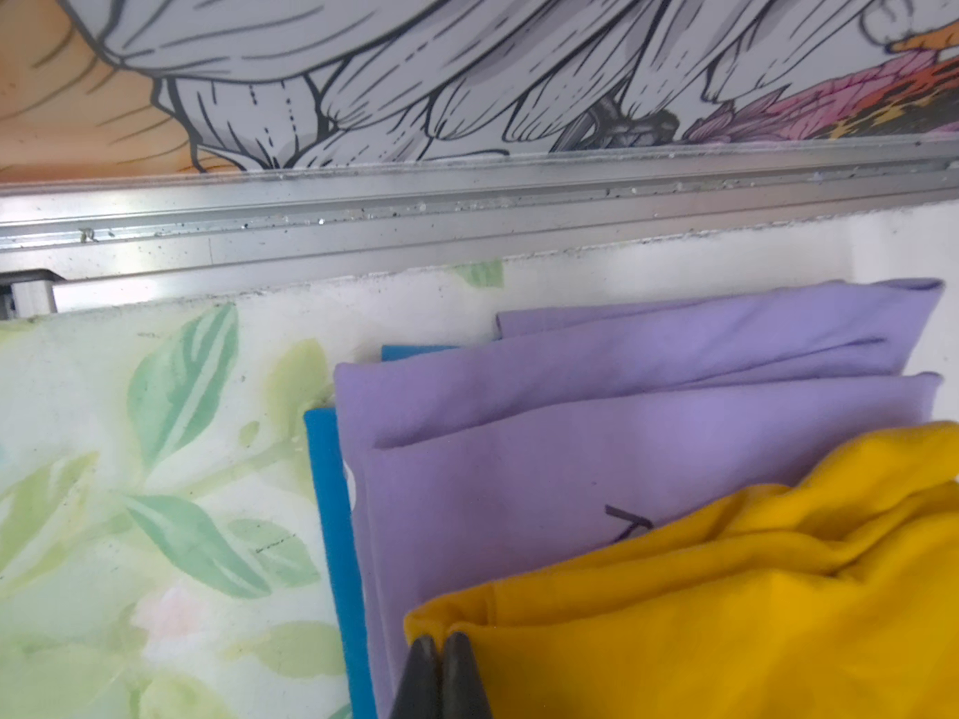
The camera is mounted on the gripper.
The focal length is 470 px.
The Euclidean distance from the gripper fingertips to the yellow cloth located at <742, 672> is 80 mm.
